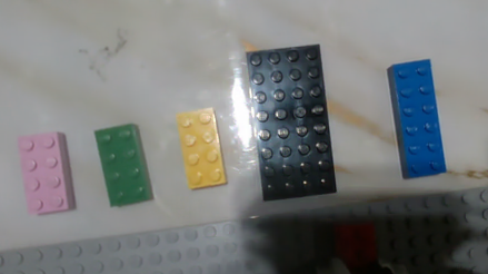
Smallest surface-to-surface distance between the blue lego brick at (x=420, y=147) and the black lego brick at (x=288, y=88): 3 cm
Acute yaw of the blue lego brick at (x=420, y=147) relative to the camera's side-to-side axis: 81 deg
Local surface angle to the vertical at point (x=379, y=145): 90 deg
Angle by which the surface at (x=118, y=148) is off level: 4 deg
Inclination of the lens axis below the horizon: 86 deg
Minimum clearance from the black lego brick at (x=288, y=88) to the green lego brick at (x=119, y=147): 5 cm
